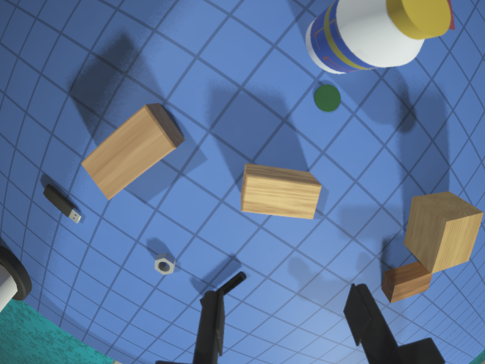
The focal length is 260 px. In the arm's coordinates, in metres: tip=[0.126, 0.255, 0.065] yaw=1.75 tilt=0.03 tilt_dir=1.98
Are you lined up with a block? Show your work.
Block: pixel (279, 191)
Spot straight below the gripper: (265, 205)
Offset right in the picture: about 0.006 m
Offset up in the picture: about 0.027 m
Picture right, in the arm's axes = (cos(yaw), sin(yaw)) = (cos(1.75), sin(1.75)) = (-0.178, 0.984)
Picture up, in the arm's axes = (-sin(yaw), cos(yaw)) = (-0.984, -0.178)
Move = offset right * picture right + offset up * picture up = 0.006 * (-0.178, 0.984) + 0.027 * (-0.984, -0.178) = (-0.028, 0.001) m
Target = tip + move = (0.126, 0.255) + (-0.028, 0.001) = (0.098, 0.256) m
Distance to move = sqrt((-0.028)^2 + 0.001^2) = 0.028 m
Lined up (within 0.02 m)? 0.028 >= 0.02, so no
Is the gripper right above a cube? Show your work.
Cube: pixel (442, 230)
Spot straight below the gripper: (265, 205)
Offset right in the picture: about 0.159 m
Offset up in the picture: about -0.005 m
Picture right, in the arm's axes = (cos(yaw), sin(yaw)) = (cos(1.75), sin(1.75)) = (-0.178, 0.984)
Picture up, in the arm's axes = (-sin(yaw), cos(yaw)) = (-0.984, -0.178)
Move = offset right * picture right + offset up * picture up = 0.159 * (-0.178, 0.984) + (-0.005) * (-0.984, -0.178) = (-0.023, 0.157) m
Target = tip + move = (0.126, 0.255) + (-0.023, 0.157) = (0.103, 0.412) m
Distance to move = sqrt((-0.023)^2 + 0.157^2) = 0.159 m
Lined up (within 0.02 m)? 0.159 >= 0.02, so no
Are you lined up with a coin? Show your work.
Coin: pixel (327, 98)
Spot straight below the gripper: (265, 205)
Offset right in the picture: about 0.050 m
Offset up in the picture: about 0.097 m
Picture right, in the arm's axes = (cos(yaw), sin(yaw)) = (cos(1.75), sin(1.75)) = (-0.178, 0.984)
Picture up, in the arm's axes = (-sin(yaw), cos(yaw)) = (-0.984, -0.178)
Move = offset right * picture right + offset up * picture up = 0.050 * (-0.178, 0.984) + 0.097 * (-0.984, -0.178) = (-0.104, 0.032) m
Target = tip + move = (0.126, 0.255) + (-0.104, 0.032) = (0.022, 0.287) m
Distance to move = sqrt((-0.104)^2 + 0.032^2) = 0.109 m
Lined up (within 0.02 m)? 0.109 >= 0.02, so no
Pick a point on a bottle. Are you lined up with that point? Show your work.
Bottle: pixel (375, 29)
Spot straight below the gripper: (265, 205)
Offset right in the picture: about 0.043 m
Offset up in the picture: about 0.132 m
Picture right, in the arm's axes = (cos(yaw), sin(yaw)) = (cos(1.75), sin(1.75)) = (-0.178, 0.984)
Picture up, in the arm's axes = (-sin(yaw), cos(yaw)) = (-0.984, -0.178)
Move = offset right * picture right + offset up * picture up = 0.043 * (-0.178, 0.984) + 0.132 * (-0.984, -0.178) = (-0.138, 0.019) m
Target = tip + move = (0.126, 0.255) + (-0.138, 0.019) = (-0.012, 0.274) m
Distance to move = sqrt((-0.138)^2 + 0.019^2) = 0.139 m
Lined up (within 0.02 m)? 0.139 >= 0.02, so no
